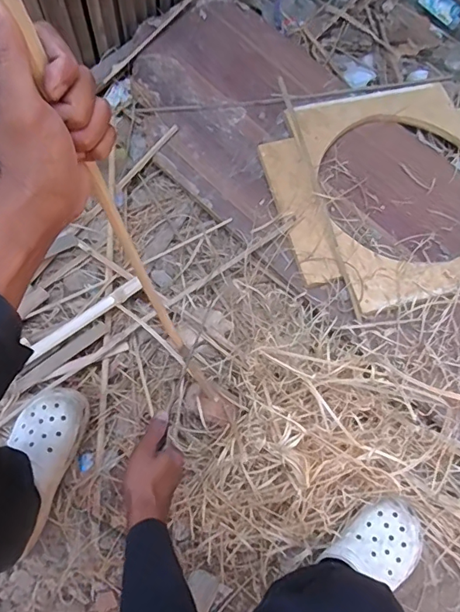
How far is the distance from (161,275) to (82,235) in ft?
0.539

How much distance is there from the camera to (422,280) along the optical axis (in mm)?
799

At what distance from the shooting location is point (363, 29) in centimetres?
107.6

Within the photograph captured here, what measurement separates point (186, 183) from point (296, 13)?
1.803 ft

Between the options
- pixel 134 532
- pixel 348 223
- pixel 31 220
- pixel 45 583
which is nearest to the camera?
pixel 31 220

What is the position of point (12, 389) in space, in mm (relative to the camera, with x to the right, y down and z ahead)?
(-340, 132, 719)

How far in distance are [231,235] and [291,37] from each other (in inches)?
20.85

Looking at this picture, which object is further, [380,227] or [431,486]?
[380,227]

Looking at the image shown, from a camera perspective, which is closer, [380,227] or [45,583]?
[45,583]

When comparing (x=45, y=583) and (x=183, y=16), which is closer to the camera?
(x=45, y=583)

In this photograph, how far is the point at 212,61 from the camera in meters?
0.997

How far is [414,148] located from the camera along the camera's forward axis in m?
0.927

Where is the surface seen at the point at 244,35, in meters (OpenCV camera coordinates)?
(0.031, -0.585, 1.025)

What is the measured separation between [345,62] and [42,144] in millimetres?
968

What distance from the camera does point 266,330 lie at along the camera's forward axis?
0.750m

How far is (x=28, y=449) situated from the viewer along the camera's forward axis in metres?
0.655

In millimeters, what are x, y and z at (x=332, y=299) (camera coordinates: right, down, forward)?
(172, -11, 786)

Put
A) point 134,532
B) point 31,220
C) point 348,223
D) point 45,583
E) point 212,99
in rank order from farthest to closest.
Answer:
point 212,99
point 348,223
point 45,583
point 134,532
point 31,220

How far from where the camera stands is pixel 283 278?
0.820m

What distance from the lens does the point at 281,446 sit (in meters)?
0.588

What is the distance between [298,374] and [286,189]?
0.375 metres

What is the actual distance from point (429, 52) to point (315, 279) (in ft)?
2.241

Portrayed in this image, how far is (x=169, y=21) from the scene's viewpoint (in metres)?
1.020
